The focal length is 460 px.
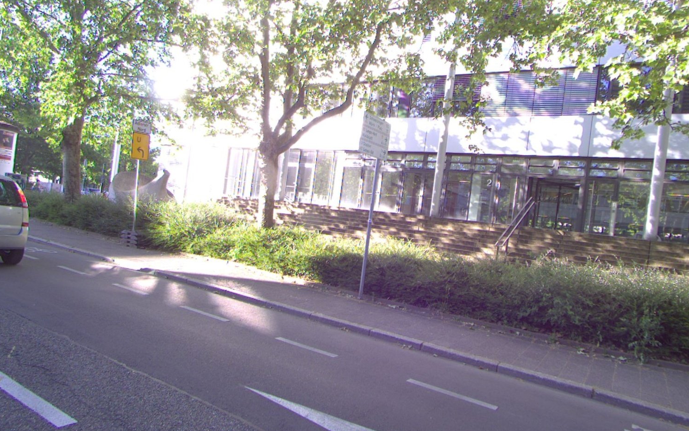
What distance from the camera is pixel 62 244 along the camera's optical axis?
12.7 metres

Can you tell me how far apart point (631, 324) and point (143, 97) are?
1951cm

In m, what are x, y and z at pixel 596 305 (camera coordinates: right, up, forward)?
(4.11, -1.41, 7.25)

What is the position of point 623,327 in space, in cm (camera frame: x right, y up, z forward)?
(435, -168, 690)

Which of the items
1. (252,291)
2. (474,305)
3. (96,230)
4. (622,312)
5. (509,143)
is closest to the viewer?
(622,312)

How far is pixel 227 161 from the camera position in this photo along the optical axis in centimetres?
3134

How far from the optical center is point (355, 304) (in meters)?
8.76

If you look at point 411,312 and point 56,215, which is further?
point 56,215

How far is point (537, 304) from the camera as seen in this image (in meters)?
7.57

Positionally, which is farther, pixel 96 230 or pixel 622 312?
pixel 96 230

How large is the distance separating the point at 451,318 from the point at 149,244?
902cm

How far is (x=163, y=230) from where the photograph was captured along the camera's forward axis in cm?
1289

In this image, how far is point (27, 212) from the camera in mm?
8508

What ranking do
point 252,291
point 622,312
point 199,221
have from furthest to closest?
1. point 199,221
2. point 252,291
3. point 622,312

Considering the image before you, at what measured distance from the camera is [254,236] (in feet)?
37.8

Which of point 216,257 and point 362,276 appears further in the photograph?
point 216,257

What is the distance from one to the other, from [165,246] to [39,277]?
4.97 m

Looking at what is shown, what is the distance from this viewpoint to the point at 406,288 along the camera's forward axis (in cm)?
896

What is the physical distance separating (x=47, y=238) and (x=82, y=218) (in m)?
2.12

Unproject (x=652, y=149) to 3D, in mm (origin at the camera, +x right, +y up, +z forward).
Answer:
(12105, 2470, 17518)

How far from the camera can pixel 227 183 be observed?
103 feet

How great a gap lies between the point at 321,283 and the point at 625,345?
589cm

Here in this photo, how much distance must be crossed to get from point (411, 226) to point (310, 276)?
7.98 m
